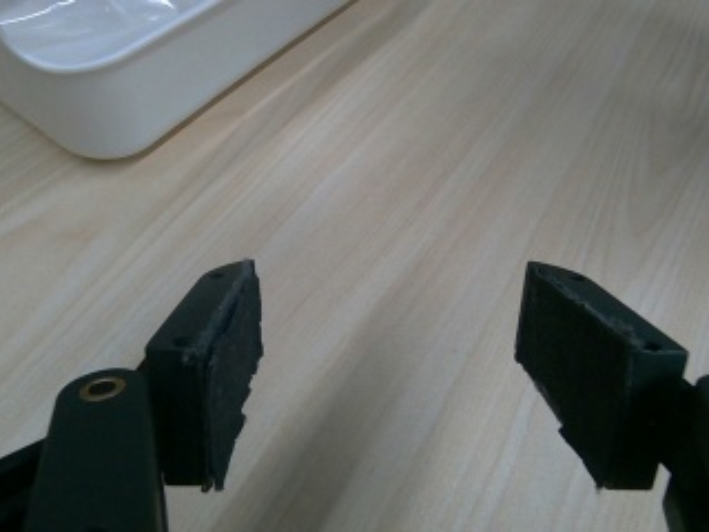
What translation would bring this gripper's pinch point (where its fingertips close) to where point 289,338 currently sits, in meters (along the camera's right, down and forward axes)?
(-0.030, 0.017, 0.048)

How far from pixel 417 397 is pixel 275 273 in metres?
0.065

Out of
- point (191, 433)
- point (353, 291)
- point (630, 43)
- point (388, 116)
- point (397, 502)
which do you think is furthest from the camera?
point (630, 43)

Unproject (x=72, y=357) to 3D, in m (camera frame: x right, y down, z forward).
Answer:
(-0.088, 0.029, 0.148)

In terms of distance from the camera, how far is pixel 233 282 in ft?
0.289

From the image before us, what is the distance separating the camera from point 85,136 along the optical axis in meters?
0.166

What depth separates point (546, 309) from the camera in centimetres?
9.1

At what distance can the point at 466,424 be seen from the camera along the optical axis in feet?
0.512

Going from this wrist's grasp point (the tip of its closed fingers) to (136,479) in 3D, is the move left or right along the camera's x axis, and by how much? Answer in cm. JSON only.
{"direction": "left", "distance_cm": 3.2}

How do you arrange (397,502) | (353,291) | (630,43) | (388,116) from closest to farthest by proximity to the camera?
(397,502) → (353,291) → (388,116) → (630,43)

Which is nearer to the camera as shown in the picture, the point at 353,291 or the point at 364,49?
the point at 353,291

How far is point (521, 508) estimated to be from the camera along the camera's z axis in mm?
146

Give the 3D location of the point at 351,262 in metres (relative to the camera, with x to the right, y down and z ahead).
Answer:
(-0.001, -0.001, 0.179)

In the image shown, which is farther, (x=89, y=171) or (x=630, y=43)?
(x=630, y=43)

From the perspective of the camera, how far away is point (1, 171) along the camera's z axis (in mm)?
176

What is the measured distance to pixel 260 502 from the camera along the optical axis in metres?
0.136

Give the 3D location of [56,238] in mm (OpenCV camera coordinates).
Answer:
(-104, -10, 166)

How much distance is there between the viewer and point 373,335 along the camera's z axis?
0.546 ft

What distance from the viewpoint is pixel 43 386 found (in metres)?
0.142

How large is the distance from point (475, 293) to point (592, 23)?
20.7cm

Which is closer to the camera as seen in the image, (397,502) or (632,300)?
(397,502)

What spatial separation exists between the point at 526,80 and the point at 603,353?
8.21 inches

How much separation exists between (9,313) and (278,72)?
0.483 feet

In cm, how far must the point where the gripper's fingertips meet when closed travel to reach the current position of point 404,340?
5.7

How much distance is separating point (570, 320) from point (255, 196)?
0.437ft

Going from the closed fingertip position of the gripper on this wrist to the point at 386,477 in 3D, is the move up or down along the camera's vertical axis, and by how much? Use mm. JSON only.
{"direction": "down", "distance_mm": 56}

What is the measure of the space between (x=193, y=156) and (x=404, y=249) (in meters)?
0.092
